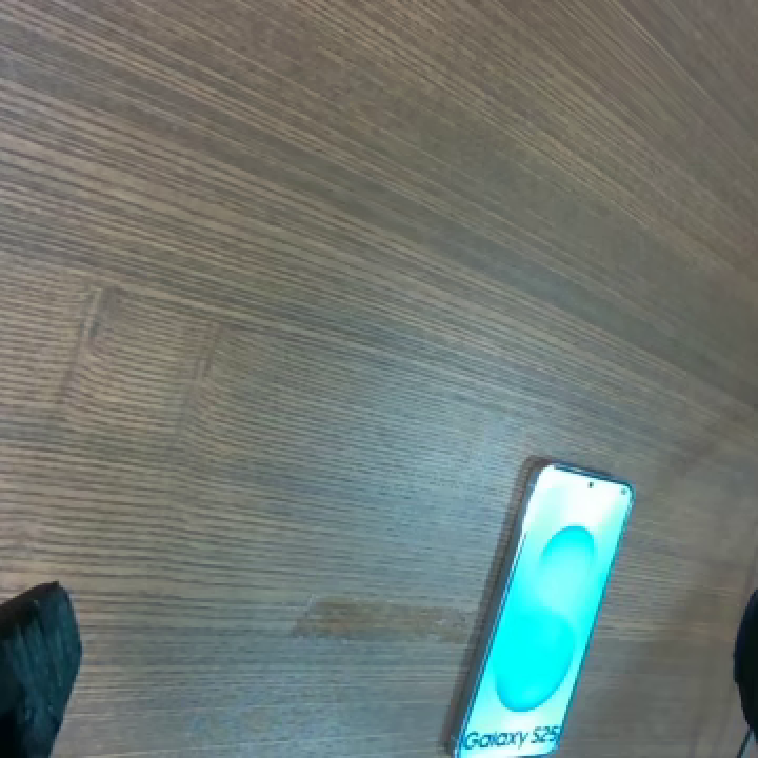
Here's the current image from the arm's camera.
How far forward is the phone, measured from the fingertips along where the gripper points?
19.5 cm
Measure the sideways offset of the phone from the jaws.
7.6 cm right
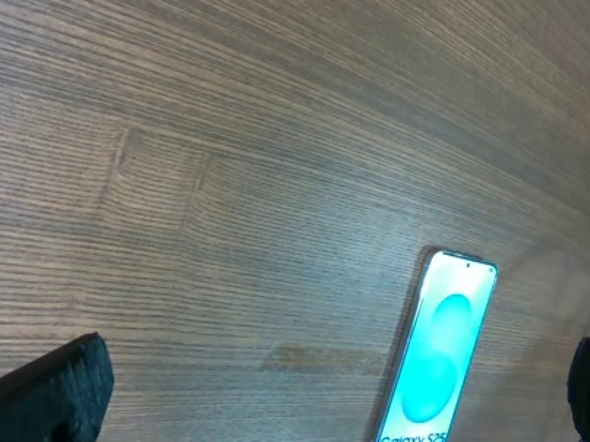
How far forward is the phone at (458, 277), measured from the fingertips along where the gripper points?
19.5 cm
Measure the sideways offset of the phone from the jaws.
7.6 cm right
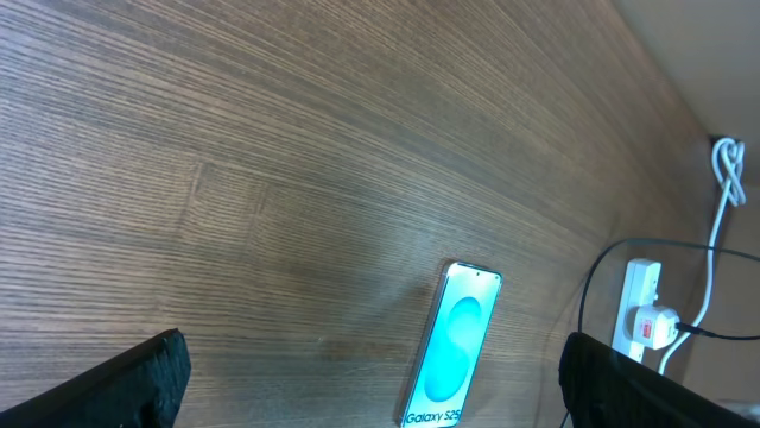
How far forward is the phone, measured from the fingertips along where the gripper points?
19.7 cm
Measure the sideways offset of the phone from the jaws.
7.7 cm right
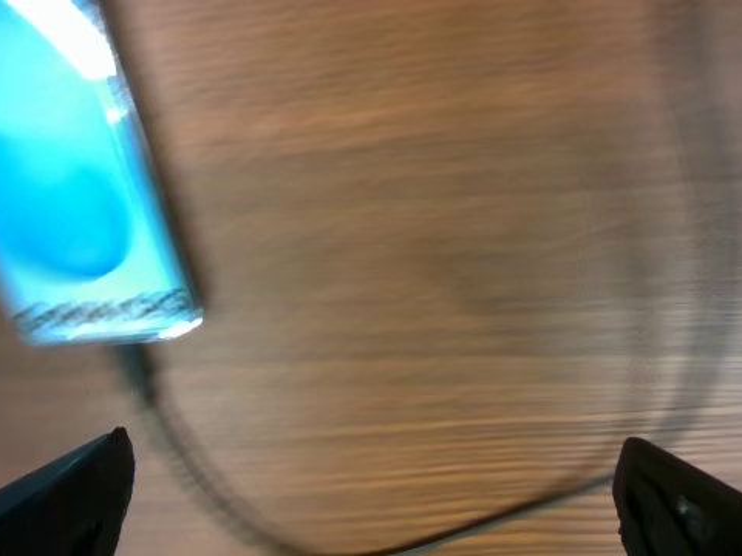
How far forward is the phone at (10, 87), measured from the fingertips along where the gripper points?
8.7 cm
Measure the sideways offset of the phone from the jaws.
11.0 cm left
